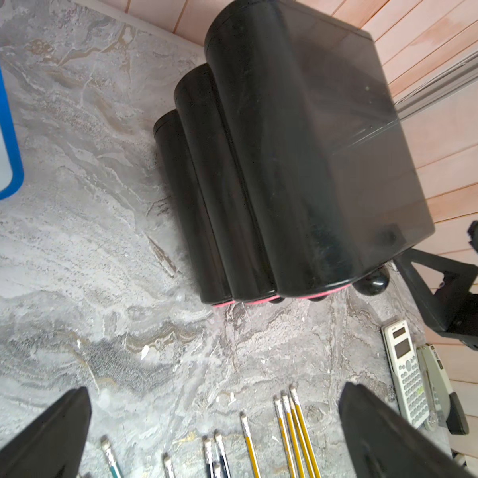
How far is it from the fingertips to the pencil at [244, 420]?

0.258 m

